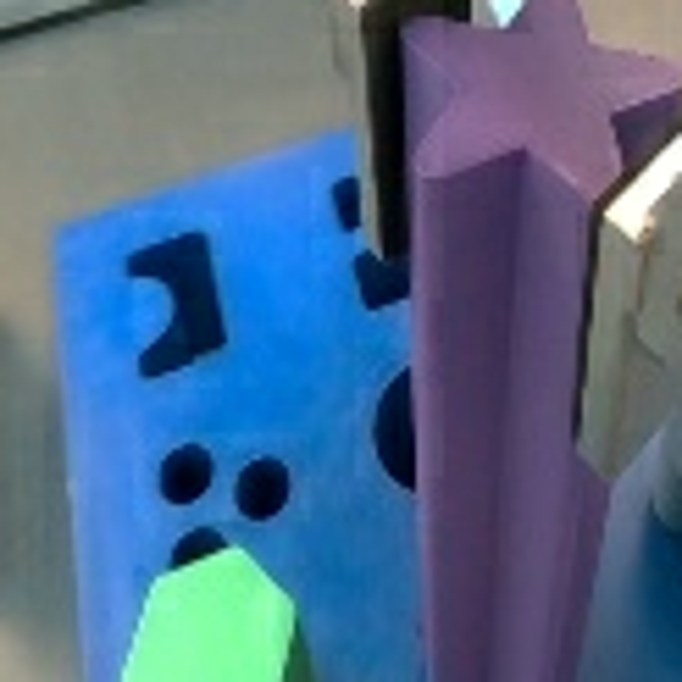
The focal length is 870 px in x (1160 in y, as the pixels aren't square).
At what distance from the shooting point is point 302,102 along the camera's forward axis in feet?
1.518

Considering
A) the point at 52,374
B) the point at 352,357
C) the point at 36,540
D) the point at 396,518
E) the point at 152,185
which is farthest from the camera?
the point at 152,185

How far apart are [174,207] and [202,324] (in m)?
0.039

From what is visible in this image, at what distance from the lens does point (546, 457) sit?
0.144m

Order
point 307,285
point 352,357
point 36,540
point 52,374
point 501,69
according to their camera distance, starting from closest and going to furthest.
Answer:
point 501,69
point 352,357
point 307,285
point 36,540
point 52,374

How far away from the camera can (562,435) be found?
13.8 cm

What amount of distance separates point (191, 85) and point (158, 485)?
234 mm

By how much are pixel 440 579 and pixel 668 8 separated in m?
0.373

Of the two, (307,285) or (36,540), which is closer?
(307,285)

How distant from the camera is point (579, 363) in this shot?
0.418 feet

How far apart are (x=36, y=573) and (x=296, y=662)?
6.80 inches

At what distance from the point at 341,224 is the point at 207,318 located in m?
0.069

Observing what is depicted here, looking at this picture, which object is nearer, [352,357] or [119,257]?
[352,357]

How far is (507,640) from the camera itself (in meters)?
0.183

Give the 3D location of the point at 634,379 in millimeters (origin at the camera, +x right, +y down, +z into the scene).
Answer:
(42, 4, 121)

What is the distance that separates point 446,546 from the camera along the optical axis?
0.166 metres

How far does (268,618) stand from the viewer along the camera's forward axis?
0.663 ft

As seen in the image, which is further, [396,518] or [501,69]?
[396,518]

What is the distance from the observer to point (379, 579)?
260mm

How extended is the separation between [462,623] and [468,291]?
0.239ft

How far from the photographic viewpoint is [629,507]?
25.9 cm

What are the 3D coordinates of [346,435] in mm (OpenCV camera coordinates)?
(2, 24, 289)

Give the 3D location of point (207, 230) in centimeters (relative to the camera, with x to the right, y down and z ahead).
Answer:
(-5.0, -3.1, 34.9)
